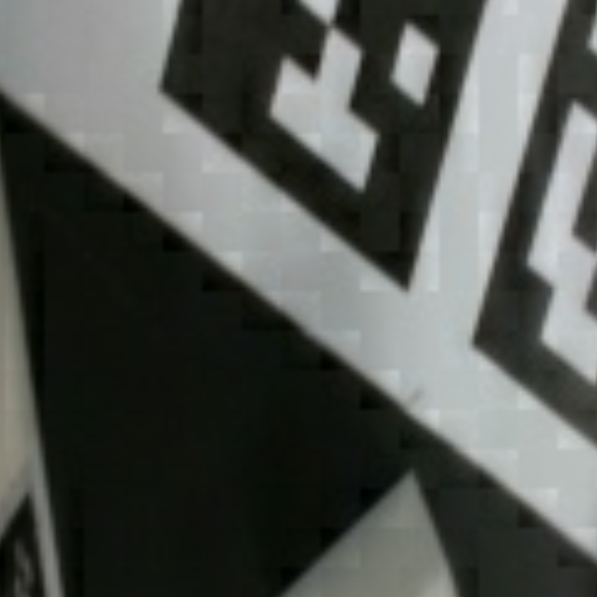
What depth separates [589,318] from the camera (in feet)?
0.466

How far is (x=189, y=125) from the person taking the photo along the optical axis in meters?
0.137

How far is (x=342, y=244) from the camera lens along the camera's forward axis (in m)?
0.140

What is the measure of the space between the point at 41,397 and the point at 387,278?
0.061 meters

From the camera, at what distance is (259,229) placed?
5.46 inches

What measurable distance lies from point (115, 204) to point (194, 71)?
0.74 inches

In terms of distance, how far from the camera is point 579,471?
144 mm

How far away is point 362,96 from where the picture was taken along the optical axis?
0.138 m

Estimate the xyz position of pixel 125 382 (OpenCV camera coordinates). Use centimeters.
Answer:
(-3.0, 0.8, 14.0)

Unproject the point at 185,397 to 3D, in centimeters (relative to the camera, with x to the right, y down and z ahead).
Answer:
(-2.0, 1.0, 14.1)

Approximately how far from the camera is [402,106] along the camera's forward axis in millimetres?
138

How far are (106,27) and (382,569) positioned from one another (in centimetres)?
6.9

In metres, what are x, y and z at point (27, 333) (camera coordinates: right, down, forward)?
(-0.046, 0.003, 0.139)

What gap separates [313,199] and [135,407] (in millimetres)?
38

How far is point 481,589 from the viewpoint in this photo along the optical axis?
0.478 ft

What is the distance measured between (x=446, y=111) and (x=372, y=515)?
4.4 centimetres

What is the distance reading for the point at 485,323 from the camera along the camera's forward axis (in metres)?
0.142

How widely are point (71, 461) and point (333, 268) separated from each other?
50 mm
